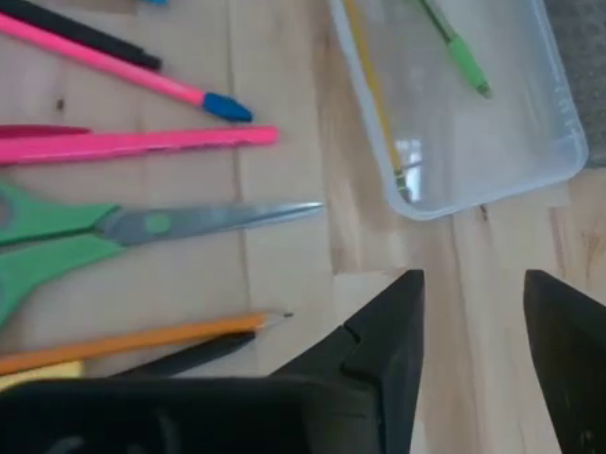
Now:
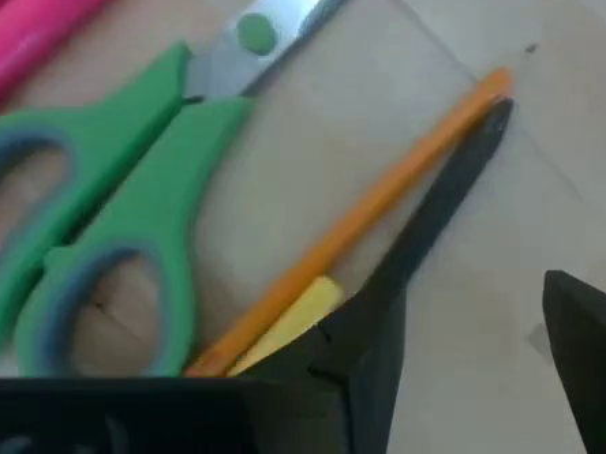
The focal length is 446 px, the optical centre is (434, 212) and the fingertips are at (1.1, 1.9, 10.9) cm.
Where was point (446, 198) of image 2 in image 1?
[187, 361]
